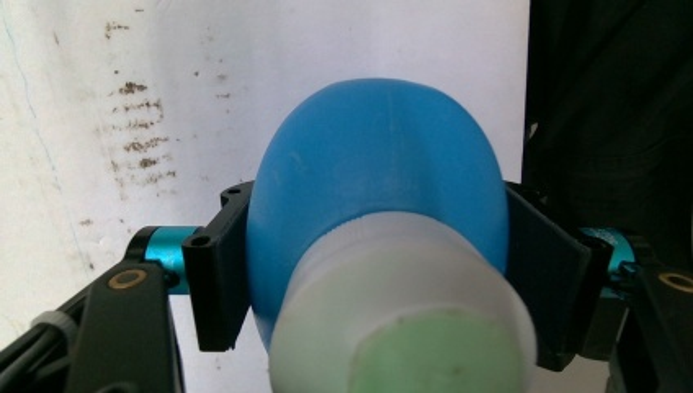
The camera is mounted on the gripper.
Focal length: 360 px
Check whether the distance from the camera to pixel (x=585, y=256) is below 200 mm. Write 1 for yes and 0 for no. 1
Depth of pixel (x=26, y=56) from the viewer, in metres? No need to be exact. 0.21 m
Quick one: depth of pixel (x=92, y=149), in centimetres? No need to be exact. 22 cm
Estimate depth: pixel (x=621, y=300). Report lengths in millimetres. 72 mm
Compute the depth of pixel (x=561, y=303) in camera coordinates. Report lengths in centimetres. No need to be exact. 8 cm
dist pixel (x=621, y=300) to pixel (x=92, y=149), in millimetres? 267 mm
